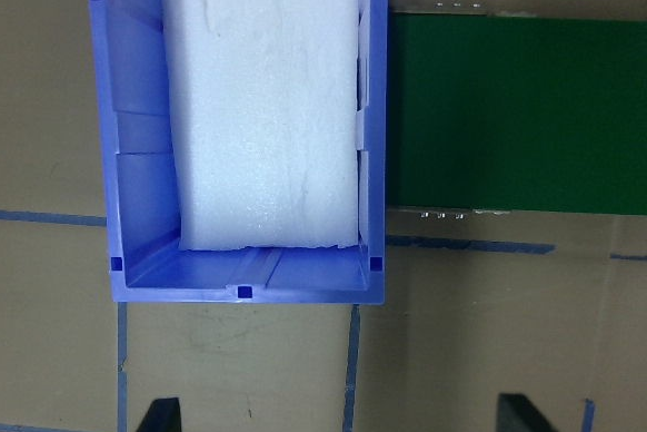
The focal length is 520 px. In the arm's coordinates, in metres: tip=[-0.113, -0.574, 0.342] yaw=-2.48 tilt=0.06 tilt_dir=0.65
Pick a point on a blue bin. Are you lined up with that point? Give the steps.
Blue bin: at (151, 271)
Where the gripper would land: (332, 247)
Error right in the image ~ -0.148 m
Error up in the image ~ -0.008 m
Image right, in the arm's axes = (cos(yaw), sin(yaw)) = (cos(-2.48), sin(-2.48)) = (-0.789, -0.614)
Image up, in the arm's axes = (-sin(yaw), cos(yaw)) = (0.614, -0.789)
Move = error right * image right + error up * image up = -0.148 * (-0.789, -0.614) + (-0.008) * (0.614, -0.789) = (0.112, 0.097) m
New position = tip + move = (-0.113, -0.574) + (0.112, 0.097) = (-0.001, -0.477) m
Distance to move = sqrt(0.112**2 + 0.097**2) = 0.148 m
Lined up (within 0.02 m)? 0.148 >= 0.02, so no
